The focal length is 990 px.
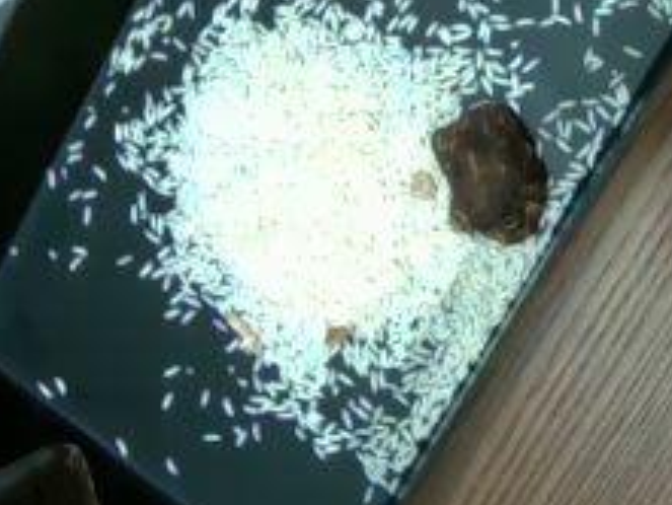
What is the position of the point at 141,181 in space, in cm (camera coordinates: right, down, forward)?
(-6.5, -2.6, 37.0)

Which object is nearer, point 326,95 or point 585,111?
point 585,111

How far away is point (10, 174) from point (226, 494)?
13.5 cm

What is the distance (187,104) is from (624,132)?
0.153m

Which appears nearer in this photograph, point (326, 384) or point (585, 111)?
point (585, 111)

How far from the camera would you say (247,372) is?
1.191ft

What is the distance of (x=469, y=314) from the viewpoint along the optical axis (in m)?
0.326

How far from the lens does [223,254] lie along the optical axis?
0.360 meters

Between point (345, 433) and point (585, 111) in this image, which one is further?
point (345, 433)

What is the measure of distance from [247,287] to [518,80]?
0.119m

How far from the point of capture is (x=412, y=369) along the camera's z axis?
337 mm

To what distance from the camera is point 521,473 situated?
0.330 m

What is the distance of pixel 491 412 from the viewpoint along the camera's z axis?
13.05 inches

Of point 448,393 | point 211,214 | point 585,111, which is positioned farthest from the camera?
point 211,214

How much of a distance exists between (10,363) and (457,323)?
0.569 ft

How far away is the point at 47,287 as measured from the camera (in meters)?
0.392

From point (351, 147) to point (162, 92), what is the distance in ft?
0.239

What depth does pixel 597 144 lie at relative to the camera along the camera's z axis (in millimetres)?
300

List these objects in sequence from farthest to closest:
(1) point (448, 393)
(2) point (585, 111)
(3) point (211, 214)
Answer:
(3) point (211, 214) > (1) point (448, 393) > (2) point (585, 111)

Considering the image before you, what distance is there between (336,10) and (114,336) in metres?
0.143

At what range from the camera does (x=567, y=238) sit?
311 millimetres

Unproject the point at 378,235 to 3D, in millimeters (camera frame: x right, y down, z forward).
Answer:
(15, -6, 335)

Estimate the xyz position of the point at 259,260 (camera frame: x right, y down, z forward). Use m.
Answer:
(-0.024, 0.002, 0.354)
